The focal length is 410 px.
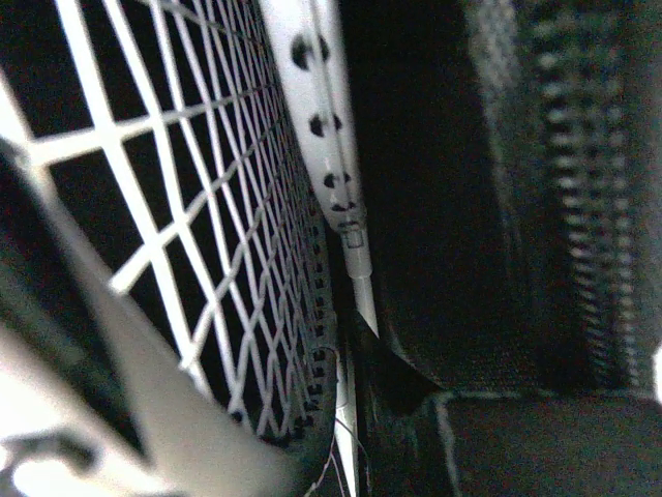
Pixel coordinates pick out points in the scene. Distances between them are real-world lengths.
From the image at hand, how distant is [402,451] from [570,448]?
20 millimetres

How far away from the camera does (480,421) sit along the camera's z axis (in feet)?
0.102

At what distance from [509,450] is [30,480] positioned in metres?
0.036

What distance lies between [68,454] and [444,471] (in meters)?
0.029

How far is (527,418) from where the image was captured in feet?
0.103

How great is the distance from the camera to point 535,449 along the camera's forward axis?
3.0 cm

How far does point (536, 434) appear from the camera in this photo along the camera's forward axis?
0.030m

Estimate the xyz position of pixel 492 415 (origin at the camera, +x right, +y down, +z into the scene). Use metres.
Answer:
(0.012, 0.013, 0.031)

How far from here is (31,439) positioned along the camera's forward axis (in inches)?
1.25

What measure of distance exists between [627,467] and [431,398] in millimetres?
14

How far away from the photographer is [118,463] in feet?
0.097

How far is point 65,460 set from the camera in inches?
1.22

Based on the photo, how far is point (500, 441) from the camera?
1.18 inches

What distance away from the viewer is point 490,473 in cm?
2.9

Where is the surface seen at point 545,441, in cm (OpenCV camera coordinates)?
(1.6, 1.4, 3.0)

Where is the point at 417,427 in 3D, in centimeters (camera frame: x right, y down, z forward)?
(0.8, 1.6, 3.8)
